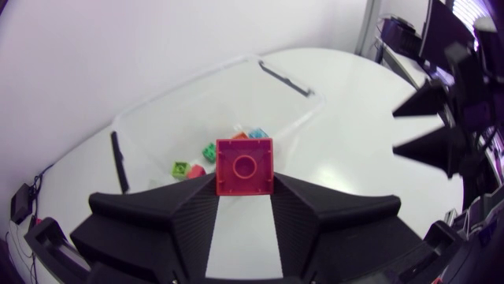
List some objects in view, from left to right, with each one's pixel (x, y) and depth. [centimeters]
green toy block: [179, 169], 34.1 cm
green toy block: [209, 152], 36.3 cm
clear plastic bin: [249, 93], 37.7 cm
blue toy block: [257, 133], 38.6 cm

